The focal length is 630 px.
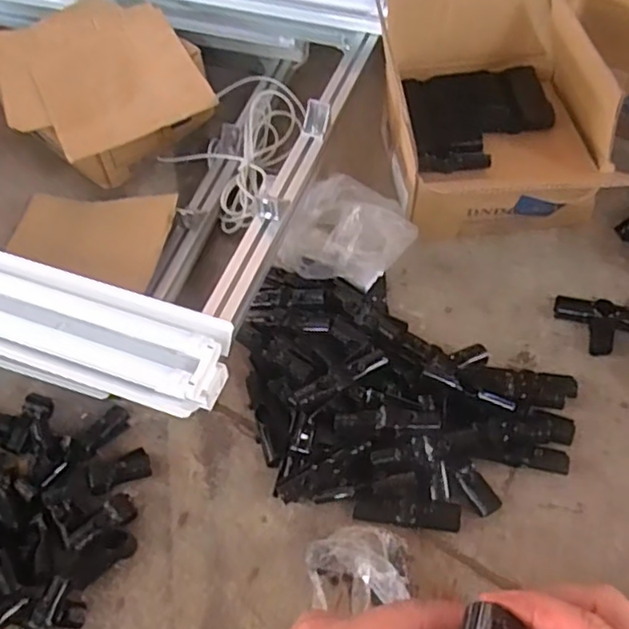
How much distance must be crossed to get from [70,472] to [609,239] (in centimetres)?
89.8

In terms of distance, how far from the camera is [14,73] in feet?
3.746

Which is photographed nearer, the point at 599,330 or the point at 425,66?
the point at 599,330

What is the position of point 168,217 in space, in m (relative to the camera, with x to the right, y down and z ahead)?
(-0.230, -0.153, 0.996)

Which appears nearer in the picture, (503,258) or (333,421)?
(333,421)

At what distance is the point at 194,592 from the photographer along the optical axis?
748 millimetres

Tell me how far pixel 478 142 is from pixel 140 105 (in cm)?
57.2

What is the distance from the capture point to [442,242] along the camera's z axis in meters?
1.049

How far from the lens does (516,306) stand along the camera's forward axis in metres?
0.970

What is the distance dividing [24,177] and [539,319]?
3.030ft

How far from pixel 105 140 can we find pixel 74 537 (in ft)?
2.088

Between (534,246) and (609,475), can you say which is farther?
(534,246)

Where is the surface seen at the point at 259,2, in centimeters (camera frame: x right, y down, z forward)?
(-11.7, -66.8, 135.5)

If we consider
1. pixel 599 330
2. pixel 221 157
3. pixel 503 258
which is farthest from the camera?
pixel 221 157

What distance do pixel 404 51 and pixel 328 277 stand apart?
45.1 centimetres

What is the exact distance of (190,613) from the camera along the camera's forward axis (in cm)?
73.4

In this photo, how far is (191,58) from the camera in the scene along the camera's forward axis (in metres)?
1.140

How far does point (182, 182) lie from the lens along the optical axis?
46.60 inches

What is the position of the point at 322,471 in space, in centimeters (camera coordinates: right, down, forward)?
(0.9, 19.4, 78.1)

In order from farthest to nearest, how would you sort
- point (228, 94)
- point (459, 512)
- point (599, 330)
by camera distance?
1. point (228, 94)
2. point (599, 330)
3. point (459, 512)

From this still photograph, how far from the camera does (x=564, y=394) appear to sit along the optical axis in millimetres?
841

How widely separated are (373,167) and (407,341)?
424mm

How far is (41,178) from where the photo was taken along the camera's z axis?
1.145 m
